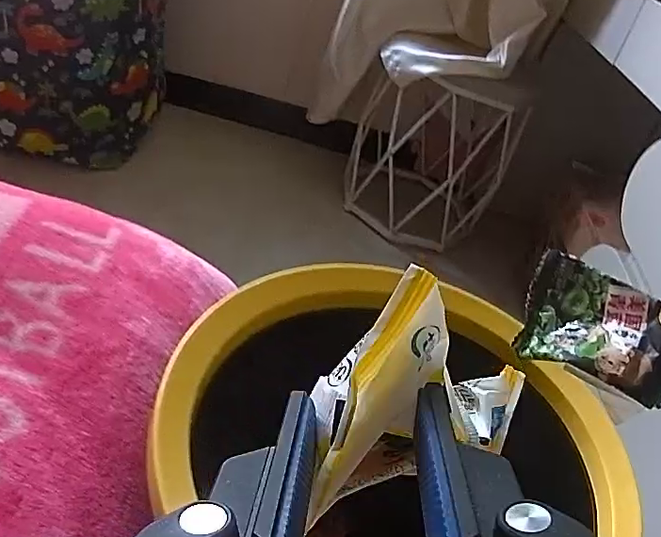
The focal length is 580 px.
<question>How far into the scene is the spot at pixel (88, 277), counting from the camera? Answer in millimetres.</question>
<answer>331mm</answer>
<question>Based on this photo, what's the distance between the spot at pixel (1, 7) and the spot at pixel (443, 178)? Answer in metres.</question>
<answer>1.060m</answer>
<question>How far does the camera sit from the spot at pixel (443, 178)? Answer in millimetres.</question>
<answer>1375mm</answer>
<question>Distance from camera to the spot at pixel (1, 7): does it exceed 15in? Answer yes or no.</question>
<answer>yes</answer>
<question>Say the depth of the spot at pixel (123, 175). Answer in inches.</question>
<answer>48.8in</answer>
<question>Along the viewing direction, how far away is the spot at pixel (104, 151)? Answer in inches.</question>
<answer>47.1in</answer>
